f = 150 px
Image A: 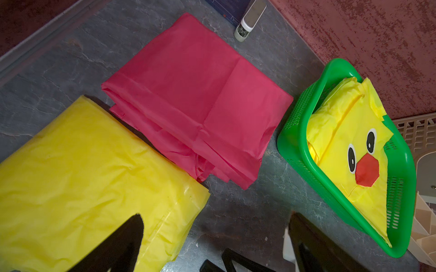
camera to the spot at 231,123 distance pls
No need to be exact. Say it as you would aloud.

twenty-six centimetres

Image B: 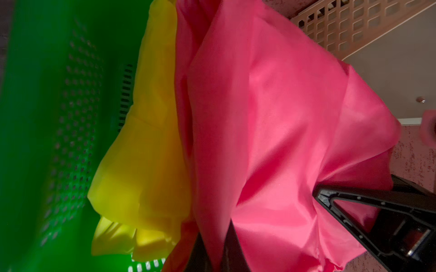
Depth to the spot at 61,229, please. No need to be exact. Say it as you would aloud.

ten centimetres

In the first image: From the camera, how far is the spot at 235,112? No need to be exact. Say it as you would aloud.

twenty-seven centimetres

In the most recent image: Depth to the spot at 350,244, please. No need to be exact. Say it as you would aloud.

fifteen centimetres

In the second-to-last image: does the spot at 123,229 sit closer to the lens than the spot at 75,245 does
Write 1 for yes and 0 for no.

1

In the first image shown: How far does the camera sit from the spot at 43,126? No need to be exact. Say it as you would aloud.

twenty centimetres

